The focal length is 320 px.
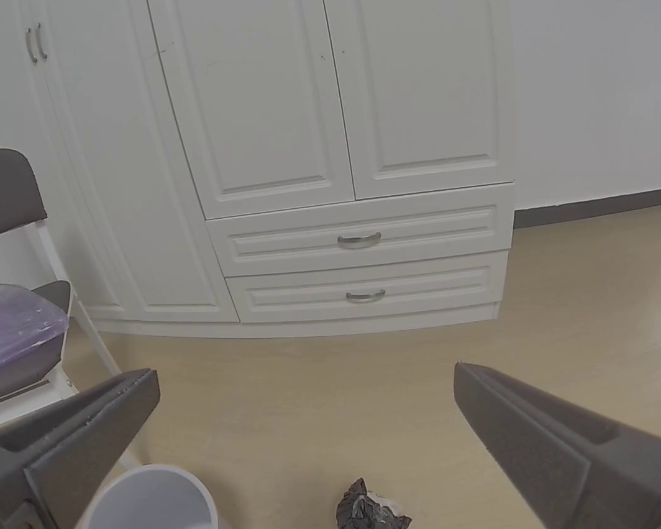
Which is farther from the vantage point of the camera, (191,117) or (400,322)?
(400,322)

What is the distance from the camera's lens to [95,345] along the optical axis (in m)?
0.787

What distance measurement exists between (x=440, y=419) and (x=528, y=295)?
1.824ft

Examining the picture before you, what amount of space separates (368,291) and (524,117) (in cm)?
96.3

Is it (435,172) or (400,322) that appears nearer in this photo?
(435,172)

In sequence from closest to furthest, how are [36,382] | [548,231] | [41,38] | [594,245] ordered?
[36,382]
[41,38]
[594,245]
[548,231]

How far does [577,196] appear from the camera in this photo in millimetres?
1273

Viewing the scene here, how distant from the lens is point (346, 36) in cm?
56.3

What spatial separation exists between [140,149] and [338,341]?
796 millimetres

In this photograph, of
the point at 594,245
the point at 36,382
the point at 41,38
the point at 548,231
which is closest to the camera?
the point at 36,382

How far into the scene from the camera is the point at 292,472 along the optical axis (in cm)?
66.5

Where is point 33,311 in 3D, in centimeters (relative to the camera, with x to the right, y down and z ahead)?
(-52.7, 10.7, 44.4)

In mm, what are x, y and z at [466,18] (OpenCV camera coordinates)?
(296, -492, 524)

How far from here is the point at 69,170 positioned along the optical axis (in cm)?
74.9

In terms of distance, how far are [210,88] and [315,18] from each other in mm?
282

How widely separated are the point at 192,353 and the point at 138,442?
1.149ft

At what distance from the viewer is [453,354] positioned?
2.907 feet

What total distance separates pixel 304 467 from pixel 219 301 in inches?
20.94

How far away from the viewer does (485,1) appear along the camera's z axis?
0.499m

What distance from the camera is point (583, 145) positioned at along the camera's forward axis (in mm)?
1147

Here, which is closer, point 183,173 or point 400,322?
point 183,173

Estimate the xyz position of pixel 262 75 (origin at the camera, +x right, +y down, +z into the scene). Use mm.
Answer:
(-144, -406, 612)

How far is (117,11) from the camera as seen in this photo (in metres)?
0.517
